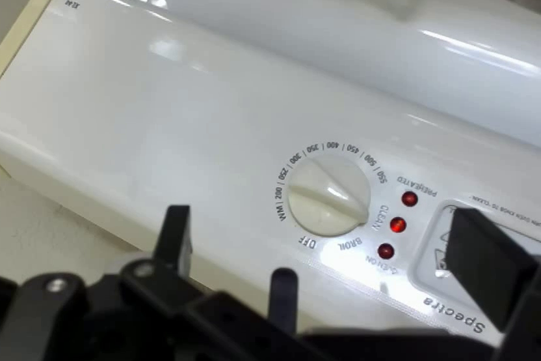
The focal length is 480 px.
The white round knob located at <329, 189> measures 5.0 centimeters across.
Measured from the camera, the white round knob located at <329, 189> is 29.4 centimeters away.
